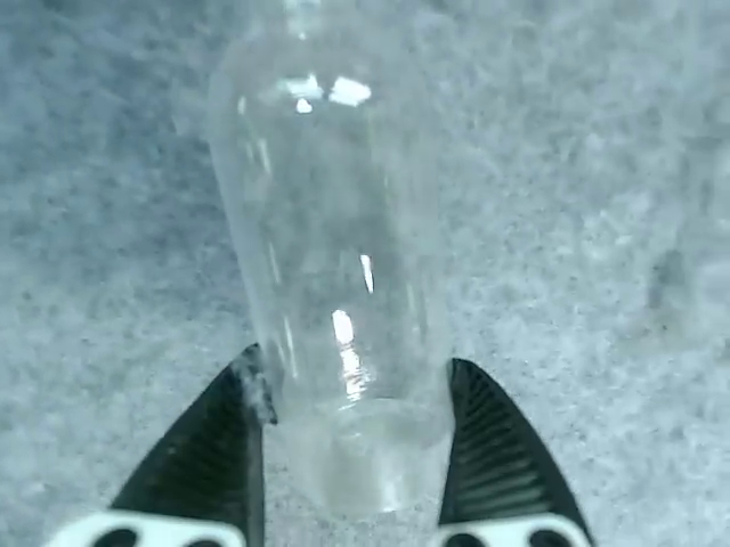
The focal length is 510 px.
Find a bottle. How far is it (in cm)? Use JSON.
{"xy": [321, 148], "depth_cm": 10.6}
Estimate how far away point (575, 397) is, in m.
0.143
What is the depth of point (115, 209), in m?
0.120
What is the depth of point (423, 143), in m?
0.115
